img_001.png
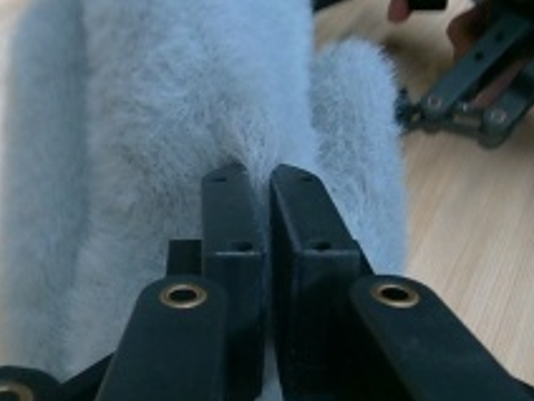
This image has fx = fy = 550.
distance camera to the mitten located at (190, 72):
138 mm
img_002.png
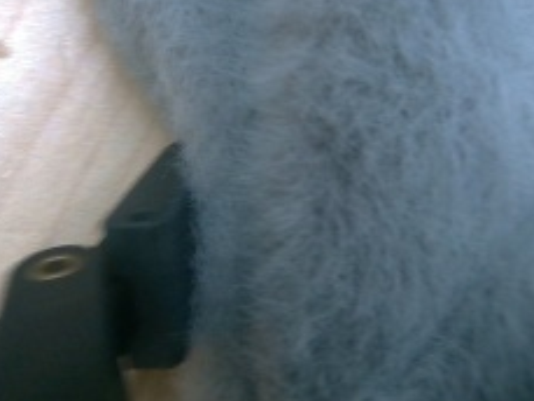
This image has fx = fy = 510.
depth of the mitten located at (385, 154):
77 mm
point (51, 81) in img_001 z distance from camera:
190 mm
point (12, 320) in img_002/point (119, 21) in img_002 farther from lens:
point (119, 21) in img_002
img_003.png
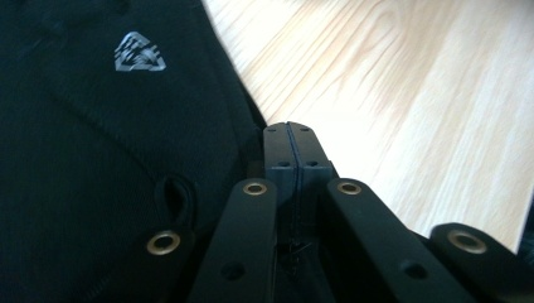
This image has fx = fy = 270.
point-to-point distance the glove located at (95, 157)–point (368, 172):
111 mm
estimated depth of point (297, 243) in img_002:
79 mm
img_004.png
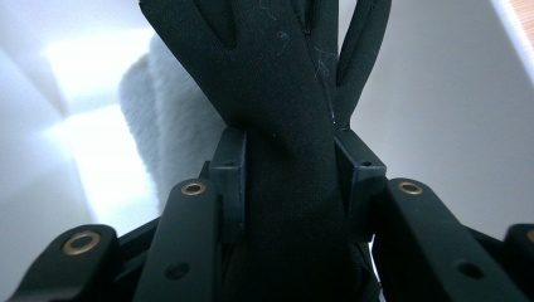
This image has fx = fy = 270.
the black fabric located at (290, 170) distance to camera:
88 mm
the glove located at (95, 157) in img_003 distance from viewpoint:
90 mm
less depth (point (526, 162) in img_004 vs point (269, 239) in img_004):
point (269, 239) in img_004
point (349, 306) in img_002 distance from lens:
77 mm
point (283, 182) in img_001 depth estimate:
113 mm
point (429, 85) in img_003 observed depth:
147 mm
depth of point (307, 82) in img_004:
89 mm
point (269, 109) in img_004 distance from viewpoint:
89 mm
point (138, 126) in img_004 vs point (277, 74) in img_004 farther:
point (138, 126) in img_004
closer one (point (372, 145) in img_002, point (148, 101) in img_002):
point (372, 145) in img_002
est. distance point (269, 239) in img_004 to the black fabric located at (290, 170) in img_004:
23 mm
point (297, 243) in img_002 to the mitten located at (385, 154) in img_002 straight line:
20 mm
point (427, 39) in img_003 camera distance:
154 mm
